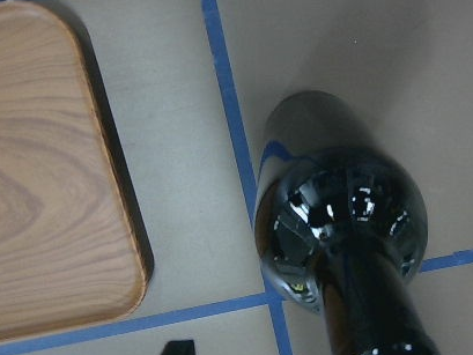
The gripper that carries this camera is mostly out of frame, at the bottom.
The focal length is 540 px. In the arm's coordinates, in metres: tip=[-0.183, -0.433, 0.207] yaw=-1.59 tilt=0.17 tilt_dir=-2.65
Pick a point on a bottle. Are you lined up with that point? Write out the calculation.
Bottle: at (340, 215)
Going straight down, the gripper lands at: (355, 351)
Offset right in the image ~ 0.003 m
Offset up in the image ~ 0.026 m
Image right, in the arm's axes = (cos(yaw), sin(yaw)) = (cos(-1.59), sin(-1.59)) = (-0.019, -1.000)
Image up, in the arm's axes = (-sin(yaw), cos(yaw)) = (1.000, -0.019)
Move = offset right * image right + offset up * image up = 0.003 * (-0.019, -1.000) + 0.026 * (1.000, -0.019) = (0.026, -0.003) m
New position = tip + move = (-0.183, -0.433) + (0.026, -0.003) = (-0.157, -0.436) m
Distance to move = sqrt(0.026**2 + (-0.003)**2) = 0.026 m
Lined up (within 0.02 m)? 0.026 >= 0.02, so no
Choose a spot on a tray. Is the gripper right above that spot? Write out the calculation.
Tray: at (45, 246)
Going straight down, the gripper lands at: (355, 351)
Offset right in the image ~ -0.184 m
Offset up in the image ~ -0.054 m (as if seen from straight overhead; perspective puts the point's pixel above the landing spot)
Image right, in the arm's axes = (cos(yaw), sin(yaw)) = (cos(-1.59), sin(-1.59)) = (-0.019, -1.000)
Image up, in the arm's axes = (-sin(yaw), cos(yaw)) = (1.000, -0.019)
Move = offset right * image right + offset up * image up = -0.184 * (-0.019, -1.000) + (-0.054) * (1.000, -0.019) = (-0.051, 0.185) m
New position = tip + move = (-0.183, -0.433) + (-0.051, 0.185) = (-0.234, -0.248) m
Distance to move = sqrt((-0.051)**2 + 0.185**2) = 0.192 m
Lined up (within 0.02 m)? 0.192 >= 0.02, so no
